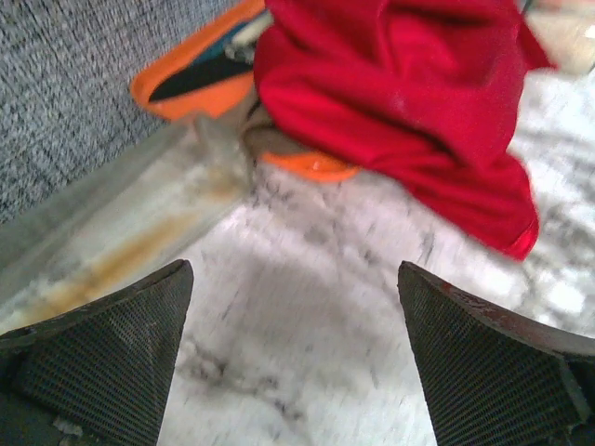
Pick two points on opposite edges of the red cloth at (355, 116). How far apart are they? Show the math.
Actual size: about 15.4 cm
Endpoints: (268, 110), (513, 129)
Size in the image = sqrt((513 - 268)^2 + (129 - 110)^2) = 246 px
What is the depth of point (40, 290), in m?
0.21
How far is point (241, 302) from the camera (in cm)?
21.4
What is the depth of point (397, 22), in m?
0.26
